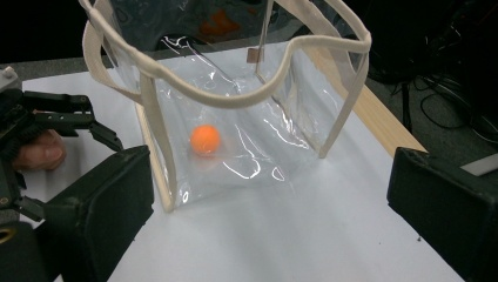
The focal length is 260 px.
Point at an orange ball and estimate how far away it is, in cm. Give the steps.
Position in the image: (204, 136)
Edges: (190, 139), (220, 139)
Span in the image = 220 - 190 = 30 px
Physical span ≈ 3.9 cm
Depth = focal length × physical span / span in the image = 260 × 3.9 / 30 = 33.8 cm
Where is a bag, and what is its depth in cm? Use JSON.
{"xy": [242, 71], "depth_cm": 46.9}
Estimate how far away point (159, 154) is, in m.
0.35
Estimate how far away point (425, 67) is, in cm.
150.3
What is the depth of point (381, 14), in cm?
127.1
